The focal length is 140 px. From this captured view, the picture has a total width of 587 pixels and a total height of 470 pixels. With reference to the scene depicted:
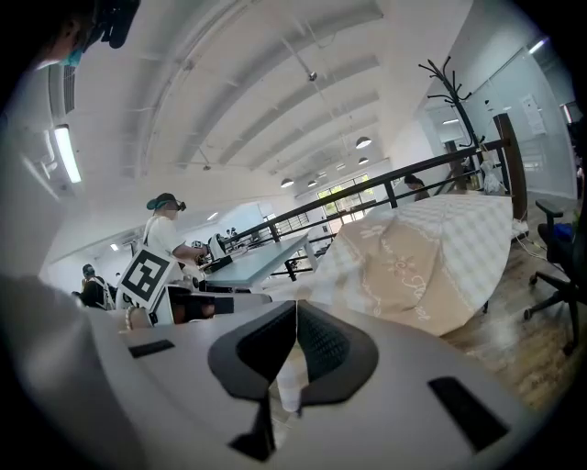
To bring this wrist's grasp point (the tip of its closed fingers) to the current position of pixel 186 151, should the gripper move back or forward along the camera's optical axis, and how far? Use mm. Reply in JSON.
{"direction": "forward", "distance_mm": 2685}

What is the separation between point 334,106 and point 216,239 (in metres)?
4.782

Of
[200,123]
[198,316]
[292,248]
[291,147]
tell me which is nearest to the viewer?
[198,316]

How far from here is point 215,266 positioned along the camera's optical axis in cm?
125.3

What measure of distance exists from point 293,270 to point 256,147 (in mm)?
4425

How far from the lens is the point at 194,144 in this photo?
2740mm

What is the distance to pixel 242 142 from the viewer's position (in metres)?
3.697

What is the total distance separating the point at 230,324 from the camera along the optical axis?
0.065 metres

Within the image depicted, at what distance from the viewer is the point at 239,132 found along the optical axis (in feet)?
10.656

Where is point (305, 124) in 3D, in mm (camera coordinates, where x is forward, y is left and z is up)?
(3913, -295, 3674)

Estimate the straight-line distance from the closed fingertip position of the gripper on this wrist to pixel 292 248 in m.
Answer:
0.967

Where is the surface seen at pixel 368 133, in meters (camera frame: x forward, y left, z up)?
(4.784, -3.033, 4.321)

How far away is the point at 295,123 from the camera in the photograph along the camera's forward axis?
3.739 meters

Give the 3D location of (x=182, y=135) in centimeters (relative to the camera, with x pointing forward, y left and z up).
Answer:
(225.8, 265.6, 230.3)

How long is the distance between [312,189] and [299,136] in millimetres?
3242

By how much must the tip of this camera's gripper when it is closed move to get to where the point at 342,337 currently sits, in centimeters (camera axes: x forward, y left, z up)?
(-4.8, -3.0, 0.2)

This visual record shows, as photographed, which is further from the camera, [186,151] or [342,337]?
[186,151]

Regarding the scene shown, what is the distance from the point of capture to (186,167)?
132.13 inches

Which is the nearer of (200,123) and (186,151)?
(200,123)

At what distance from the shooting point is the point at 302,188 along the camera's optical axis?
7251 millimetres

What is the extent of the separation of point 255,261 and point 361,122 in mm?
6060

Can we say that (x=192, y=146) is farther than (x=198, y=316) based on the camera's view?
Yes

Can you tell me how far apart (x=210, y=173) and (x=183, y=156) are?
1.133 metres

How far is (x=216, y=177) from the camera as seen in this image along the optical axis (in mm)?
4207

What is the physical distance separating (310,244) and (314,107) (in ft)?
13.986

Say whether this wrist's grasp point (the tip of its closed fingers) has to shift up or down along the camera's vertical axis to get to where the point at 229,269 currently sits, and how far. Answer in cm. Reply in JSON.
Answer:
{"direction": "down", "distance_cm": 23.8}

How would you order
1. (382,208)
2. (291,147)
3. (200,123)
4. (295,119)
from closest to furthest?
(382,208)
(200,123)
(295,119)
(291,147)
